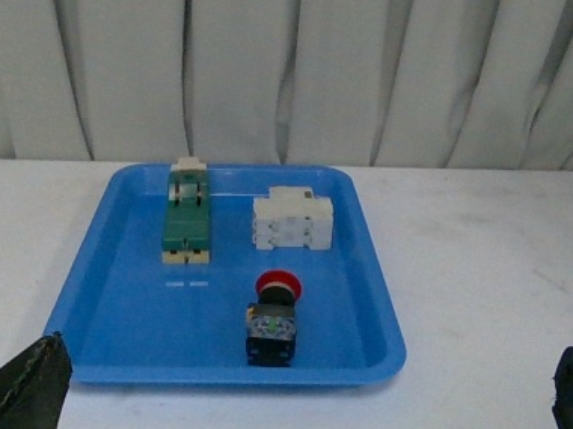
distance from the blue tray @ (144, 328) to the button @ (275, 318) is roughly 112 mm
Comparing the spot at (210, 416) and the spot at (267, 122), the more distant object is the spot at (267, 122).
In the real scene, the spot at (412, 369) and the spot at (382, 20) are separated by 370 mm, point to point.
Between the spot at (327, 167) and the spot at (412, 369), the greater distance from the camera belongs to the spot at (327, 167).
The range from the camera to the button @ (275, 318) is 454 mm.
Of the blue tray @ (144, 328) and the spot at (487, 151), the one in front from the camera's view is the blue tray @ (144, 328).
The spot at (382, 20) is at a depth of 643 mm.
The spot at (492, 56) lies at roughly 664 mm from the camera.
